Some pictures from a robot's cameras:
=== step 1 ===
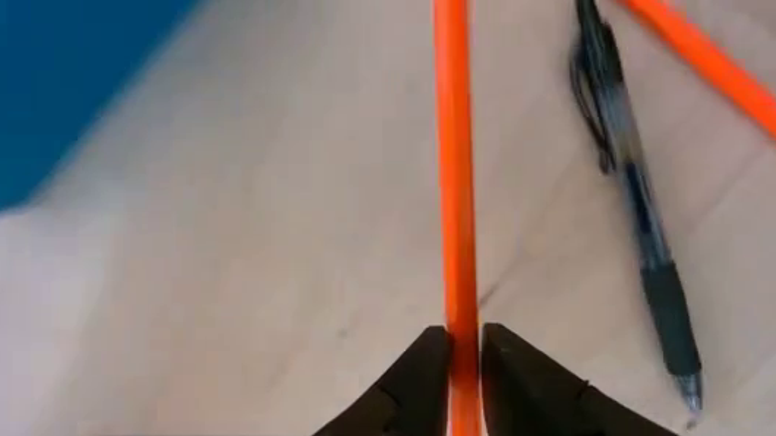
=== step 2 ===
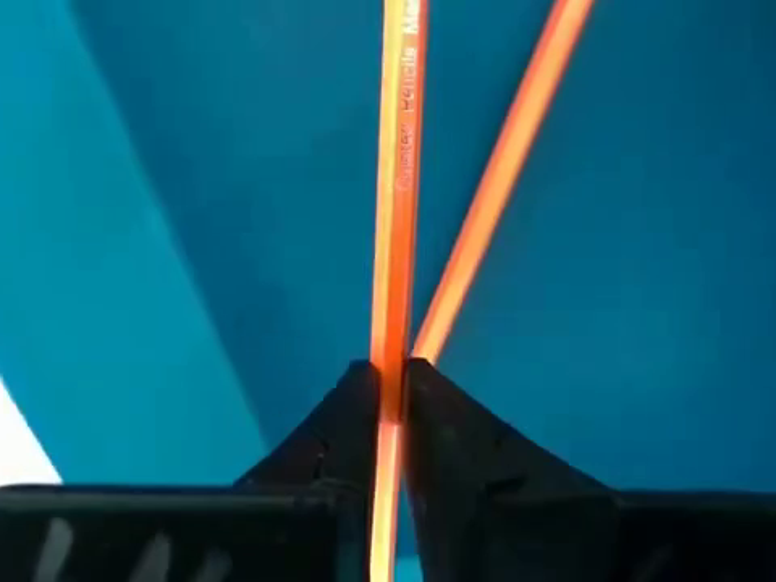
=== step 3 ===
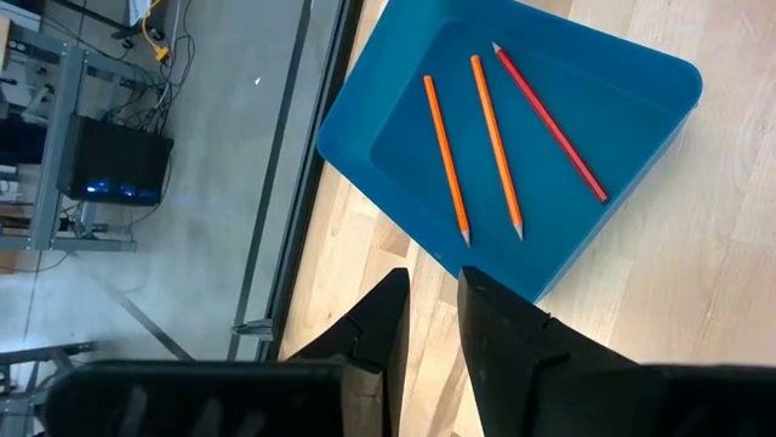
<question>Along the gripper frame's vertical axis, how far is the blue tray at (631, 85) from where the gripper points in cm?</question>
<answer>5.2 cm up</answer>
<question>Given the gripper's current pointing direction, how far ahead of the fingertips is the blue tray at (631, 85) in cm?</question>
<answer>20.2 cm</answer>
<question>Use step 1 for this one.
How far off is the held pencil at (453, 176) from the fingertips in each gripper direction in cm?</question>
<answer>0.1 cm left, then 4.0 cm up, then 0.1 cm back</answer>
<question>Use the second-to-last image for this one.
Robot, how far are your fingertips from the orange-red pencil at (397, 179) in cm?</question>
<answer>4.3 cm</answer>
